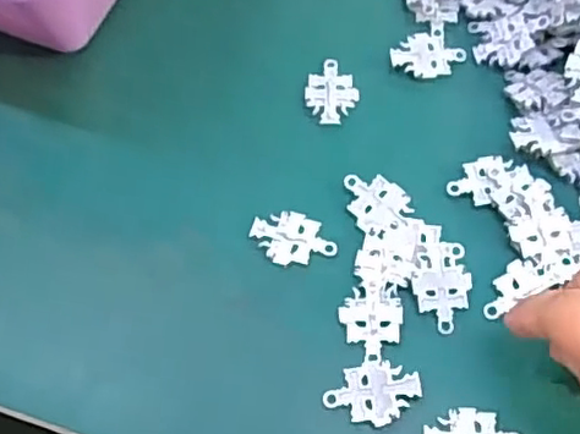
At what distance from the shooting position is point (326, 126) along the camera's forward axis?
13.67 inches

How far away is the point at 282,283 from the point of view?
1.025ft

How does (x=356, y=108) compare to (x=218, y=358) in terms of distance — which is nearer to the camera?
(x=218, y=358)

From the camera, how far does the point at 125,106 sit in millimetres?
359

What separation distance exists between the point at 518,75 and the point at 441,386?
0.162 metres

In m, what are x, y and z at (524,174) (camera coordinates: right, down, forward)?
(0.108, -0.020, 0.325)

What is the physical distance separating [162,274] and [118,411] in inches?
2.42

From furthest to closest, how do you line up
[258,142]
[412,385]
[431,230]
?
1. [258,142]
2. [431,230]
3. [412,385]

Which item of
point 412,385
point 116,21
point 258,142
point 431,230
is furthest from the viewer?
point 116,21

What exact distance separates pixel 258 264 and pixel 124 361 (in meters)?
0.069

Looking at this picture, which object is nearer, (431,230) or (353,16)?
(431,230)

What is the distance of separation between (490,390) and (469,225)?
7.4 cm

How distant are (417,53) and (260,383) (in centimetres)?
18.2

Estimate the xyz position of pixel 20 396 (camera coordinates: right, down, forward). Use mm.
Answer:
(-108, 72, 291)

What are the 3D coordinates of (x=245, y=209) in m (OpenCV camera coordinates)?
(-0.020, -0.003, 0.329)

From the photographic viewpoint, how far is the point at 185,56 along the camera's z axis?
369 millimetres

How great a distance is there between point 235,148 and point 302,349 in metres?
0.105

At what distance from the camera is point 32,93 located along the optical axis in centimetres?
36.6

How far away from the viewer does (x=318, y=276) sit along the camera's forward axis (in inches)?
12.28

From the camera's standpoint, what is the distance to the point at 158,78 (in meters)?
0.365

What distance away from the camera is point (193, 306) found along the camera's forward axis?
12.18 inches

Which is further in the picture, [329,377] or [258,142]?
[258,142]

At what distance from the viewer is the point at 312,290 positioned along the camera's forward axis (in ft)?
1.017
